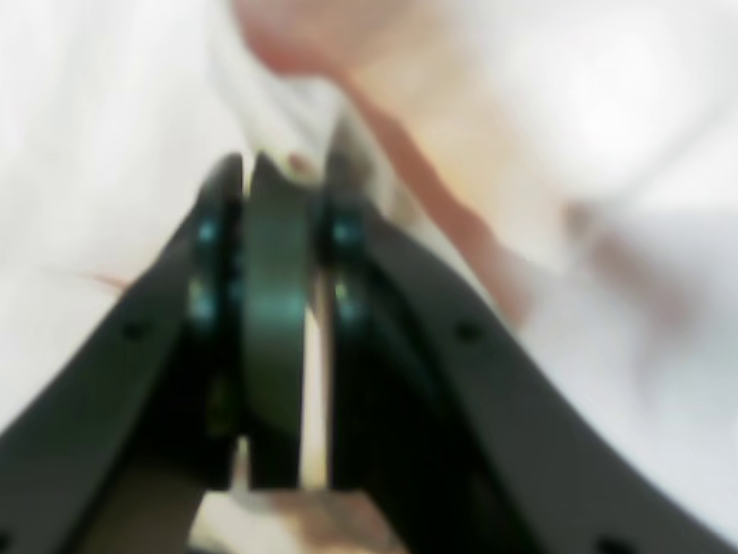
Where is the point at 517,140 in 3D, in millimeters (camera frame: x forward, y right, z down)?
(181, 33, -31)

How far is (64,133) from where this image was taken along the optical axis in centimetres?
23.4

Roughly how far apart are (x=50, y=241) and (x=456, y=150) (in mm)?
141

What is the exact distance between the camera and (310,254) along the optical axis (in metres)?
0.098

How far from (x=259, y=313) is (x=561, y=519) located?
0.044 meters

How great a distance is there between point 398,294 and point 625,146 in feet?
0.361

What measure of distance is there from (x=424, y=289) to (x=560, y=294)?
0.093m

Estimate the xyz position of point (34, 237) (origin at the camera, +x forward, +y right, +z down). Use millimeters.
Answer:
(248, -111, -13)

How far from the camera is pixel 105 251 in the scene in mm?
239

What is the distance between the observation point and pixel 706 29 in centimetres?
17.3

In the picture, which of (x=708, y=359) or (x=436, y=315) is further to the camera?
(x=708, y=359)

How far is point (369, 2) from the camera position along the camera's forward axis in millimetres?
191

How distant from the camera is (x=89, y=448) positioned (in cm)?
6.7

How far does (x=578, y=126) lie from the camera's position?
0.185 m

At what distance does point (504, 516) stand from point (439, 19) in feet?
0.488

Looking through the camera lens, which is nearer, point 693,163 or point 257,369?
point 257,369

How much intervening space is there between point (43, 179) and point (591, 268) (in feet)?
0.552

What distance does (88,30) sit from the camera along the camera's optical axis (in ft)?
0.729

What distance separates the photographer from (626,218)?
18.5cm

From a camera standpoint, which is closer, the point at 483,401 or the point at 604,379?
the point at 483,401

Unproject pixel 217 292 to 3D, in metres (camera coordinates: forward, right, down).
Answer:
(0.094, -0.019, 0.002)
